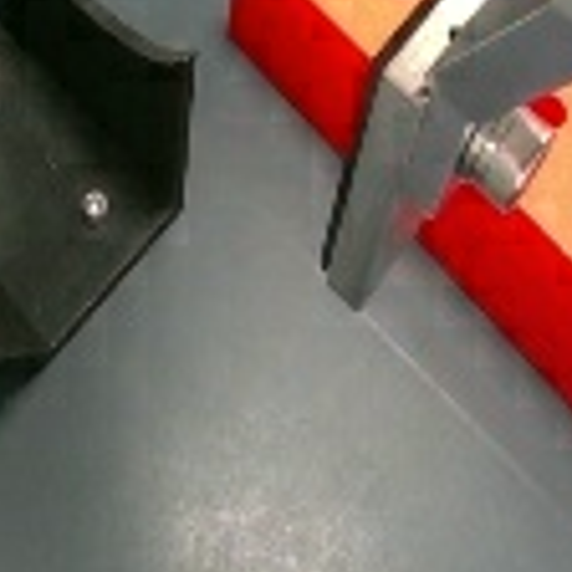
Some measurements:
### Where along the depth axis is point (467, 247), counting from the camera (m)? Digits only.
0.339

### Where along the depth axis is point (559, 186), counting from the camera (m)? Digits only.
0.315

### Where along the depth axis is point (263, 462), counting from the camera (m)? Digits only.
0.306

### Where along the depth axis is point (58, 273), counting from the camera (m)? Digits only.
0.312

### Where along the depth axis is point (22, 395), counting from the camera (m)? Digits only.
0.297

